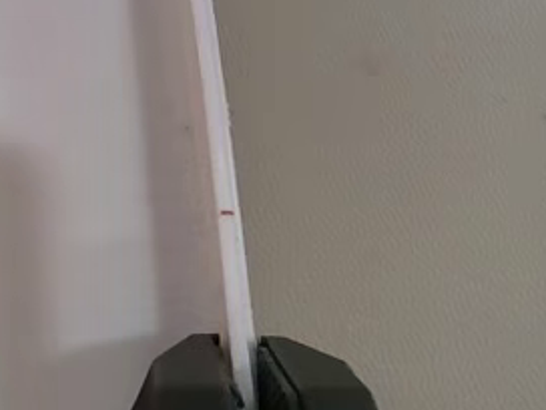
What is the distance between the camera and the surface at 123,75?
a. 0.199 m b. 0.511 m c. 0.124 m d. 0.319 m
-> c
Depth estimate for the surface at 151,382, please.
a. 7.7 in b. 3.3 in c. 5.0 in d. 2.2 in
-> b
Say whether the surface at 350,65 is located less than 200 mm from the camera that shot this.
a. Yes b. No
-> a
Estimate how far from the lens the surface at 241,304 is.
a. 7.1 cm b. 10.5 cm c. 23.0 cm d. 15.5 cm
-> b
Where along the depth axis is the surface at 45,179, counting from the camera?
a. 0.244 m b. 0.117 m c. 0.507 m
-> b
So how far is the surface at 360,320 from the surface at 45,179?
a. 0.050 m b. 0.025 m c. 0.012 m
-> a
